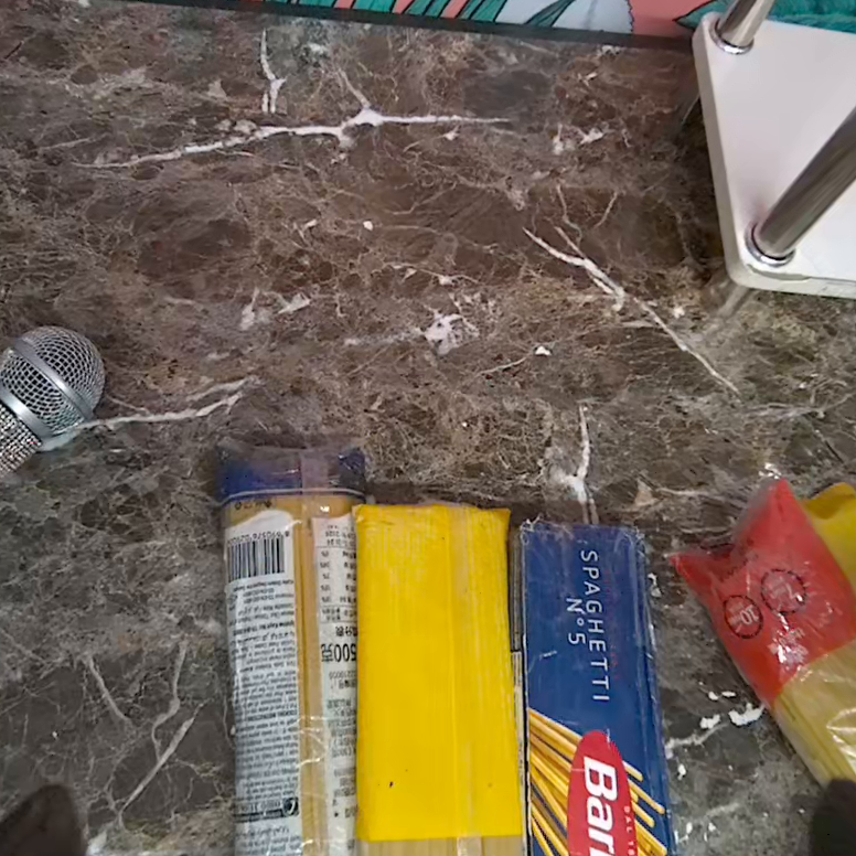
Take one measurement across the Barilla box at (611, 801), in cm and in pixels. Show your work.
True size ≈ 6.7 cm
Edges: (527, 806), (667, 798)
Size in the image = √((667 − 527)² + (806 − 798)²) = 140 px
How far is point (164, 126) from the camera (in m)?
0.49
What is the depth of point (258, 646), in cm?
34.2
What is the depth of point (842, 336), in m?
0.50
